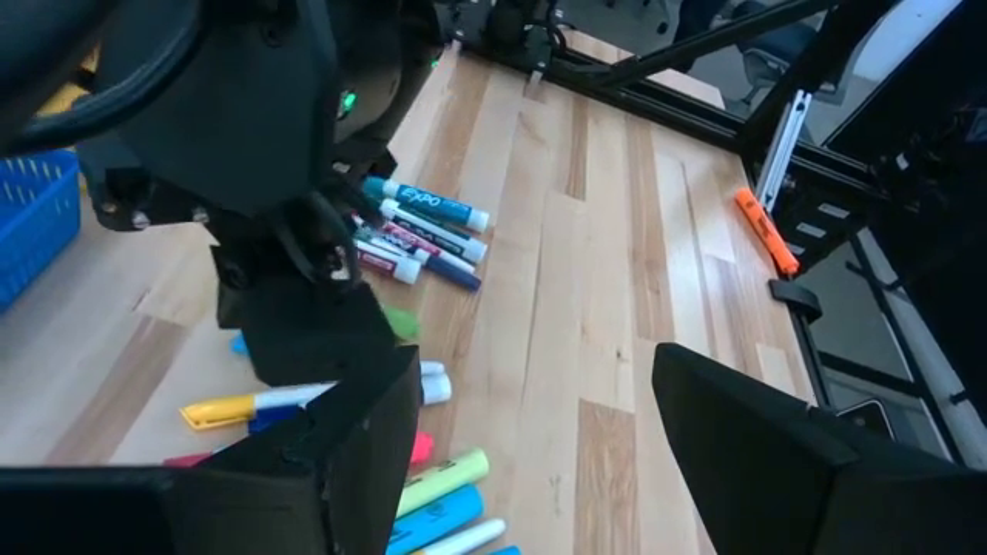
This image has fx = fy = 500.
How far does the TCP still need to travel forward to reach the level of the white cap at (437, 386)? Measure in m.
0.186 meters.

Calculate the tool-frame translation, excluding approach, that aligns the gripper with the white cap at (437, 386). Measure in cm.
Left 4.9 centimeters; down 11.9 centimeters.

